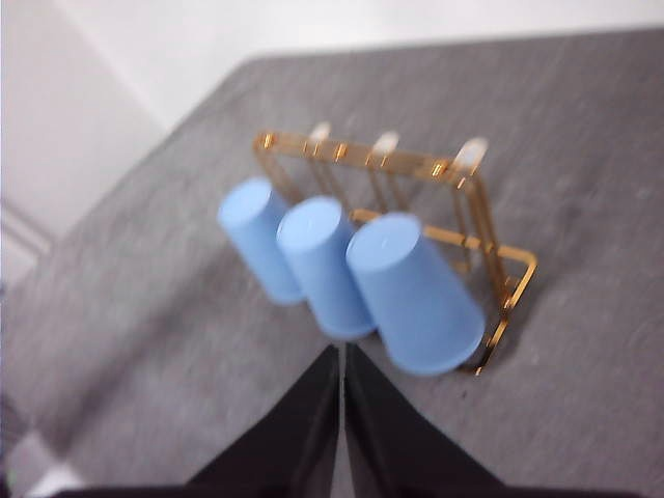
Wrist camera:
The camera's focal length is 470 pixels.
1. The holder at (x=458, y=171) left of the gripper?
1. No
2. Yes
1.
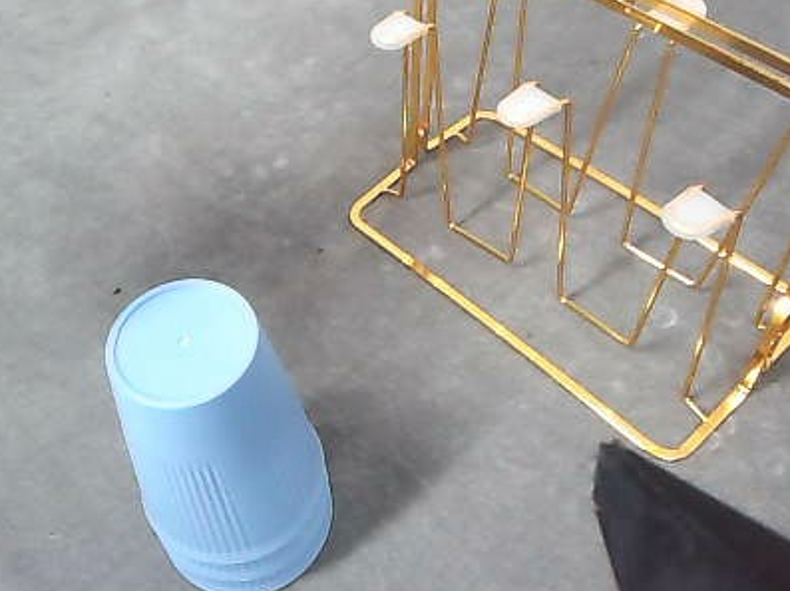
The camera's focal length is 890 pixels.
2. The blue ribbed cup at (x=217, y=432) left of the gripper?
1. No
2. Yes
2.
